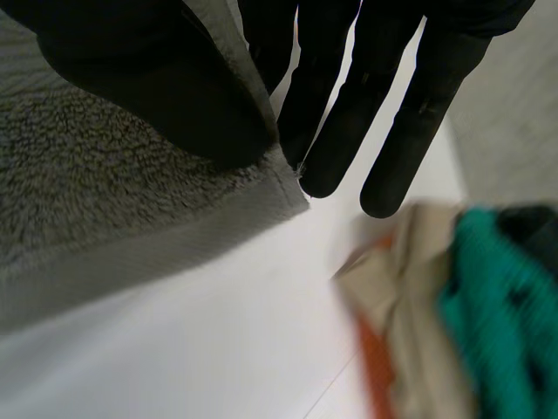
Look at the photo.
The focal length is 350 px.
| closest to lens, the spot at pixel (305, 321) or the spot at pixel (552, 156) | The spot at pixel (305, 321). |
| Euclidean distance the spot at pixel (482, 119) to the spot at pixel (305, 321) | 51.5 centimeters. |
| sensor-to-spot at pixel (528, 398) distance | 19.7 centimeters. |
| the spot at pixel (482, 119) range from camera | 57.4 centimeters. |
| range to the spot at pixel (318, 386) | 24.9 centimeters. |
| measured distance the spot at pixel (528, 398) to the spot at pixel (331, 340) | 12.3 centimeters. |
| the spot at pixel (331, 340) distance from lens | 26.4 centimeters. |
